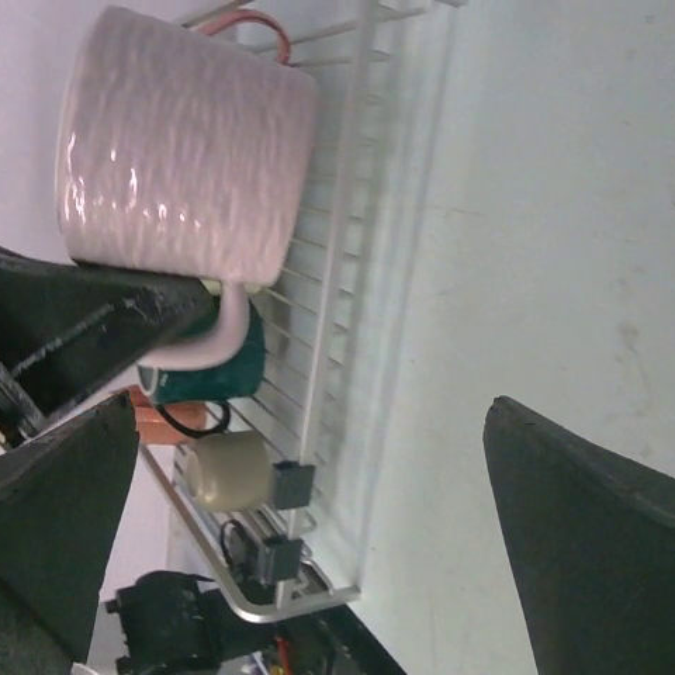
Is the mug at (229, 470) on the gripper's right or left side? From the hand's current position, the mug at (229, 470) is to the left.
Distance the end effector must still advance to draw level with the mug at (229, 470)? The axial distance from the jaws to the mug at (229, 470) is 13.4 cm.
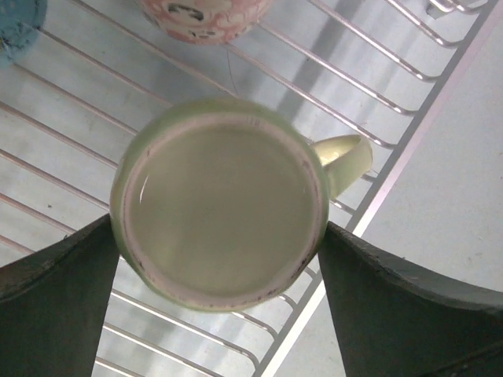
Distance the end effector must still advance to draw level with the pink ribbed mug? The axial distance from the jaws to the pink ribbed mug is 7.5 cm.
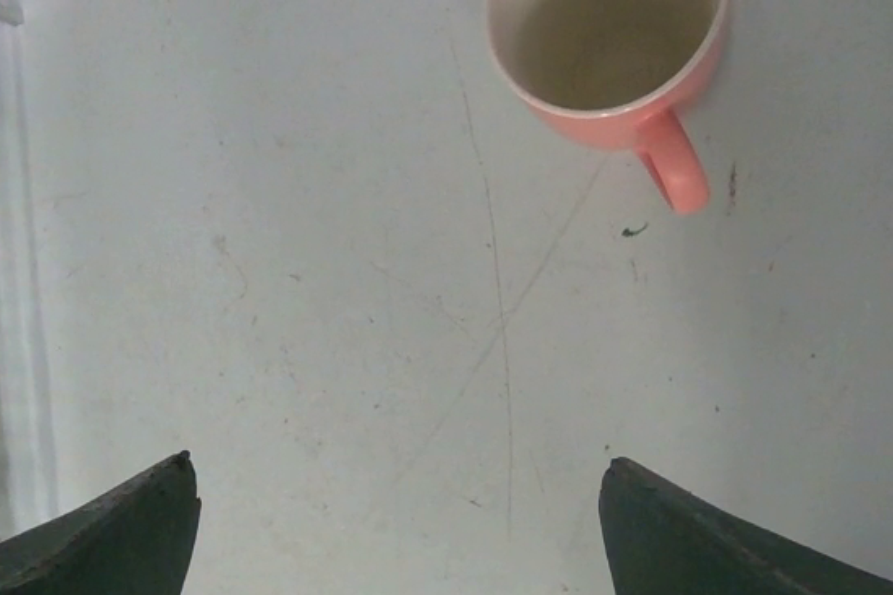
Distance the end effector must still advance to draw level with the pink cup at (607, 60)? The axial distance from the jaws to the pink cup at (607, 60) is 24.5 cm.
